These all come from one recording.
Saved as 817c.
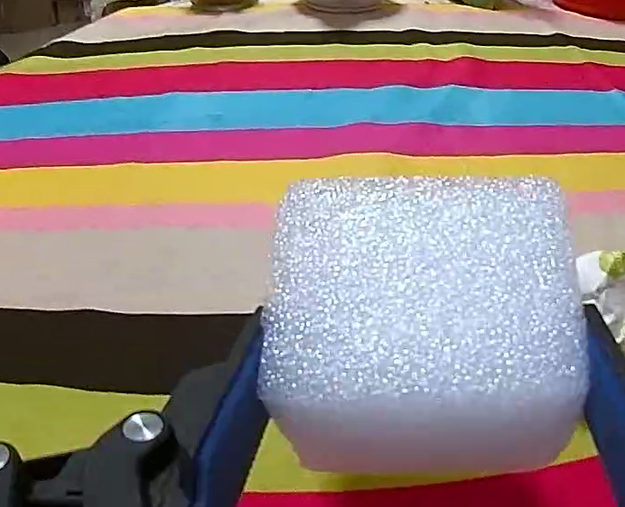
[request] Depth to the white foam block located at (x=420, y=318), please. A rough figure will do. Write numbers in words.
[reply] Eleven centimetres
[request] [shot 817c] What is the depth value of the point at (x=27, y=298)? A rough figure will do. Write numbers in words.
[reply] Twenty-five centimetres
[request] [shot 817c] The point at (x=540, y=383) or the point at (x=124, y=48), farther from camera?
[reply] The point at (x=124, y=48)
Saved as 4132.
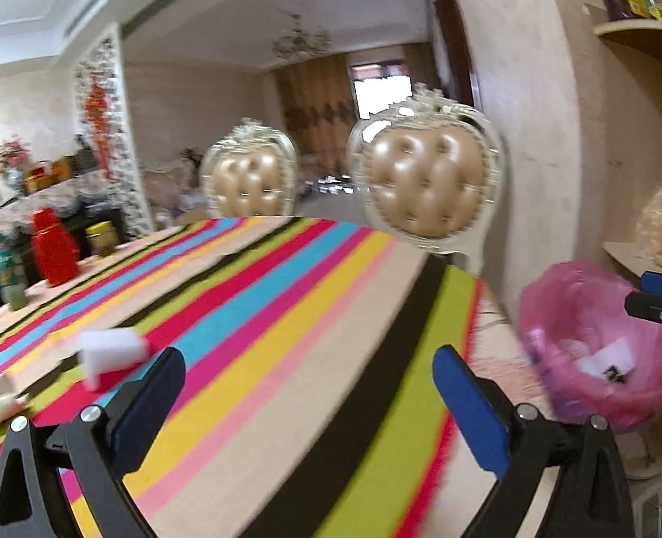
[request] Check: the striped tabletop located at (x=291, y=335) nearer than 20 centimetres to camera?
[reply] No
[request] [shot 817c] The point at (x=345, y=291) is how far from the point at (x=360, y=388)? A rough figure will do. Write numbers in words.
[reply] Two centimetres
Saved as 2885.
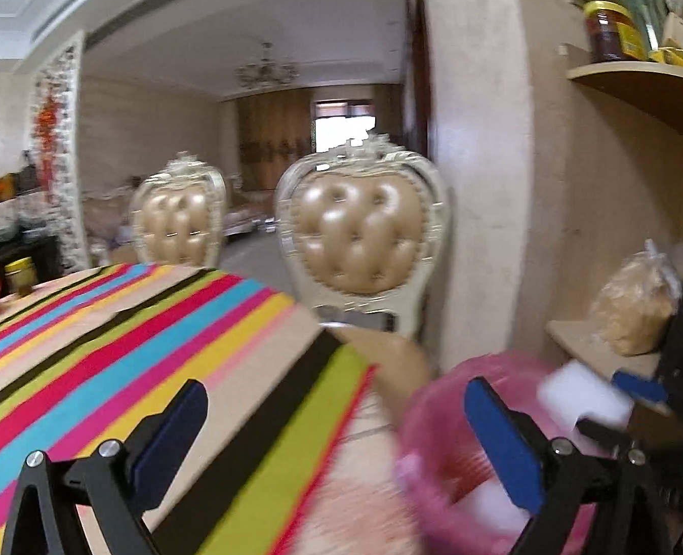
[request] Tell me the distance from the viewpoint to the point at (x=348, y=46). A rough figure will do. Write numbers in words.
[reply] Three hundred thirteen centimetres
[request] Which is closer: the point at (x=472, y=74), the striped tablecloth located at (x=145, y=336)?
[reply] The striped tablecloth located at (x=145, y=336)
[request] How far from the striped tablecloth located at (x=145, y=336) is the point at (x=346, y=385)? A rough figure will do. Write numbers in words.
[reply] Thirty-two centimetres
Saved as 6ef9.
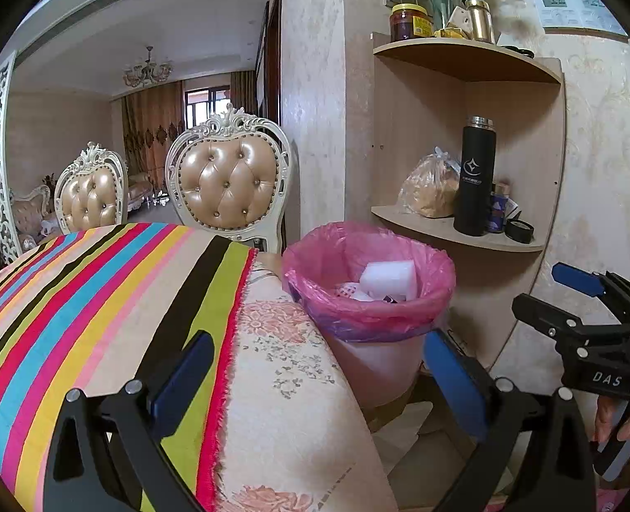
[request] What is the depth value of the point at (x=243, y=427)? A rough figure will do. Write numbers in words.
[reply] Fifteen centimetres
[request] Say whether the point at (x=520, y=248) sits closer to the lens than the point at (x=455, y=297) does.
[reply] Yes
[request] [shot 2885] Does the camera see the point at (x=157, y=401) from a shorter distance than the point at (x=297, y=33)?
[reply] Yes
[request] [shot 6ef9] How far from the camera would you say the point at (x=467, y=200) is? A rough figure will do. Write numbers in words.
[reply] Thirty-nine centimetres
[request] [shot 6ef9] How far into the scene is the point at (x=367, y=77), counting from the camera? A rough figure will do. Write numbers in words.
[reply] Forty-three centimetres
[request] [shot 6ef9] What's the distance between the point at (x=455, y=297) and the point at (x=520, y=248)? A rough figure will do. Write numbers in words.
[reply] Thirty-four centimetres
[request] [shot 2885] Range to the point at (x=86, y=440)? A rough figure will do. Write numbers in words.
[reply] Twenty centimetres
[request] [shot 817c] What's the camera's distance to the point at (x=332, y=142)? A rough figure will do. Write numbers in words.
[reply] Thirty-six centimetres
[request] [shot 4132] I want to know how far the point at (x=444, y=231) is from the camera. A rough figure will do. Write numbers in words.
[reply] Ninety-eight centimetres
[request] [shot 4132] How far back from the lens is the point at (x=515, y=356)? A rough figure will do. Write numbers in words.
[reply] Twenty-four centimetres
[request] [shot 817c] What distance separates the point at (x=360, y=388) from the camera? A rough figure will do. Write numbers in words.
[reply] Ten centimetres
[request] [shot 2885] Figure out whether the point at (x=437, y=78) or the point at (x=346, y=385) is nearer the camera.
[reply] The point at (x=346, y=385)
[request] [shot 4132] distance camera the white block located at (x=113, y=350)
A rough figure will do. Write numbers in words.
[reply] Twenty-seven centimetres
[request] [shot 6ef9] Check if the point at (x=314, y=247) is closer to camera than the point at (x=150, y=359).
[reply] No
